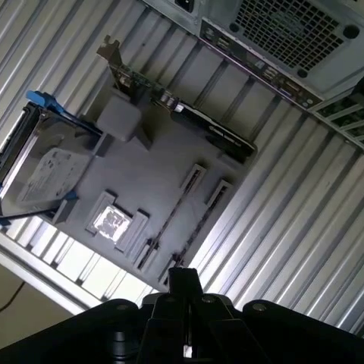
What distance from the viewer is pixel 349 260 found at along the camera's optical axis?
383 millimetres

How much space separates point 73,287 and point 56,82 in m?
0.262

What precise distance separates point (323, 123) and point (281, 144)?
0.058 metres

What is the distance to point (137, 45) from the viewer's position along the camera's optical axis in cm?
37.1

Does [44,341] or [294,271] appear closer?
[44,341]

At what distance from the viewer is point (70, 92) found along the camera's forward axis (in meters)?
0.370

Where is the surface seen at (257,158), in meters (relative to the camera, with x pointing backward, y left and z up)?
(-0.377, -0.092, 0.029)

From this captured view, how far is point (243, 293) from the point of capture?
0.380 meters

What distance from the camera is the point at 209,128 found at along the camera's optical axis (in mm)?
296

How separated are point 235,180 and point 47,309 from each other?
40.96 inches

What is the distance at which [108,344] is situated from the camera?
96 millimetres

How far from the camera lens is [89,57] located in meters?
0.370

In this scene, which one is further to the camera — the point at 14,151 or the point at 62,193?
the point at 62,193

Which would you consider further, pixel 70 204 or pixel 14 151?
pixel 70 204

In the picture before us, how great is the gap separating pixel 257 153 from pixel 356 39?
0.160 metres

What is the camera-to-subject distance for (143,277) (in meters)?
0.369

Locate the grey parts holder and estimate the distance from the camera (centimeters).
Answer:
(147, 163), 36.4 centimeters

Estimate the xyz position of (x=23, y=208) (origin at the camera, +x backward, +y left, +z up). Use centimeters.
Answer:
(-26.4, 14.6, -2.4)
